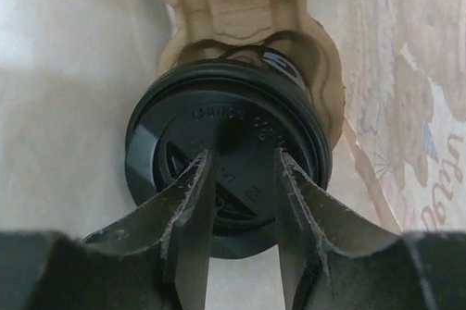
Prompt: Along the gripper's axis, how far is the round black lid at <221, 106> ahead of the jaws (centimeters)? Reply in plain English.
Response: In the gripper's forward direction, the gap from the tips to the round black lid at <221, 106> measures 2.2 cm.

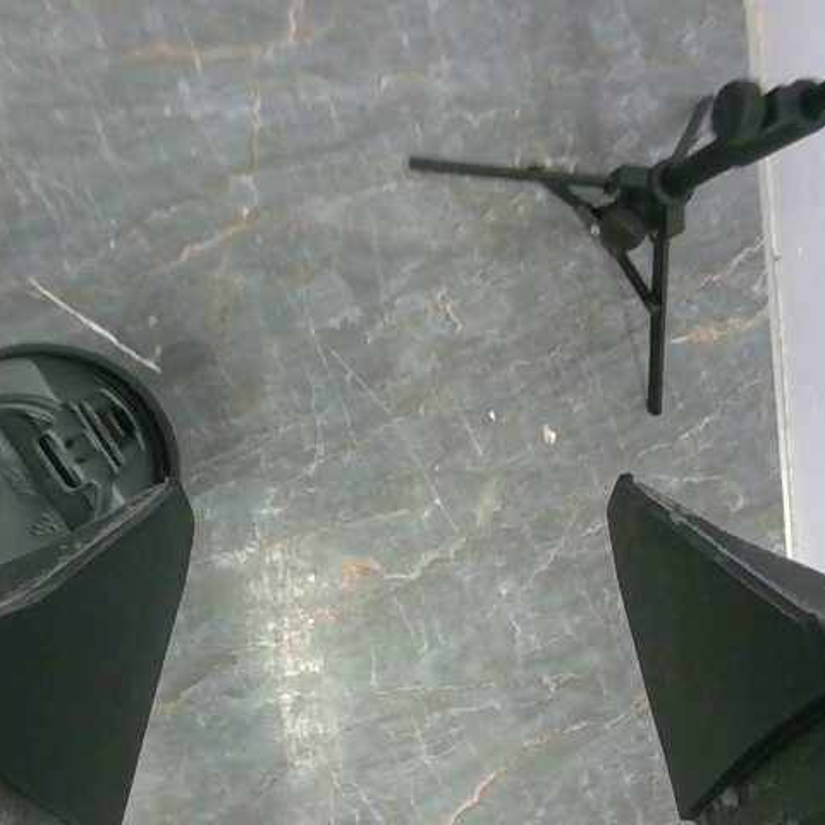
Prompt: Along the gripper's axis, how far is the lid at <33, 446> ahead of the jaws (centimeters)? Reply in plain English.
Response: In the gripper's forward direction, the gap from the tips to the lid at <33, 446> measures 6.1 cm.

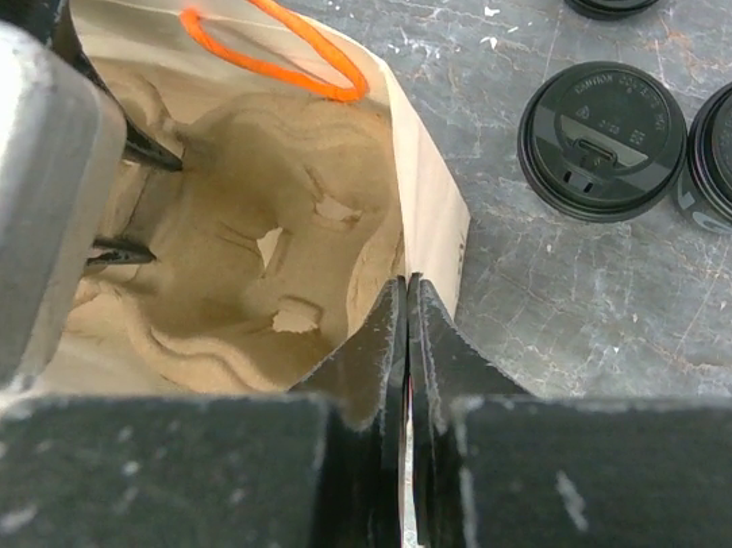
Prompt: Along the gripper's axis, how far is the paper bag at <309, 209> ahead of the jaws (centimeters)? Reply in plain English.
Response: In the gripper's forward direction, the gap from the tips to the paper bag at <309, 209> measures 6.8 cm.

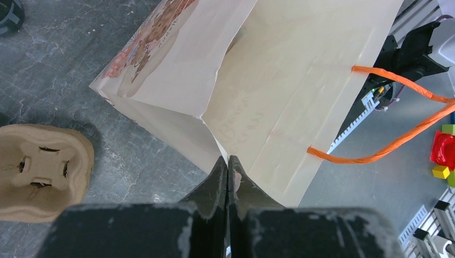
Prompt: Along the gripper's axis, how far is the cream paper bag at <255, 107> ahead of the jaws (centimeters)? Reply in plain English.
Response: In the gripper's forward direction, the gap from the tips to the cream paper bag at <255, 107> measures 9.7 cm.

